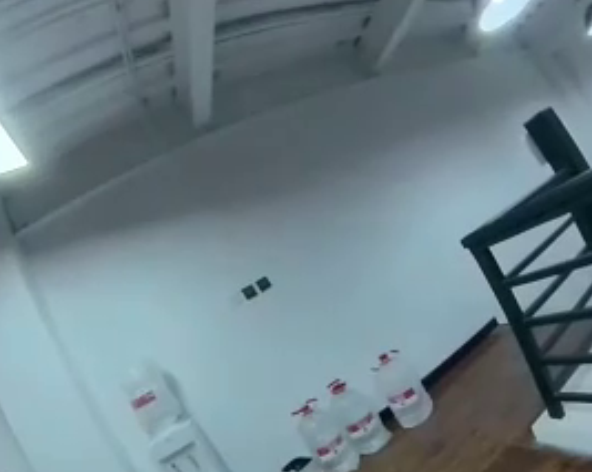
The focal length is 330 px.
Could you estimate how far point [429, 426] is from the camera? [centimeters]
180.6
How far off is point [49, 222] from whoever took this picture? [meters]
2.111
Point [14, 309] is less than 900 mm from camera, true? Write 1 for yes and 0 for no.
0
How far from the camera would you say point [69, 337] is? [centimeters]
186.2
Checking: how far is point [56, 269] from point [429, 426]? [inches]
107.4
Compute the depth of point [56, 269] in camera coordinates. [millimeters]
2008
